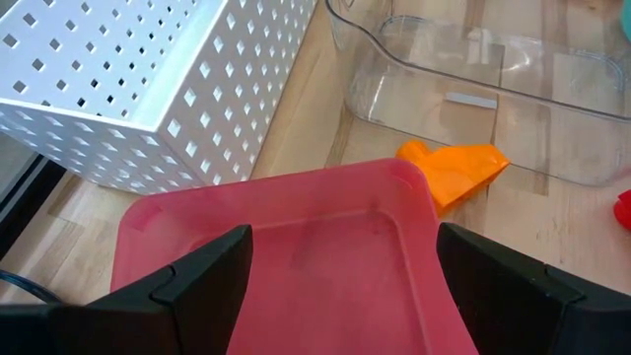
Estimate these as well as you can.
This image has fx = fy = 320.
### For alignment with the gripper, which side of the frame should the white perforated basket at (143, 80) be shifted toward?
right

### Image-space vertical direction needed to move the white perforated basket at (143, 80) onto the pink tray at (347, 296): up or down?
down

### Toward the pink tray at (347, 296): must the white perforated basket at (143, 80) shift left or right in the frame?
right

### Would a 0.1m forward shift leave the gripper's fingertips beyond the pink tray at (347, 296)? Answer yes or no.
Yes.

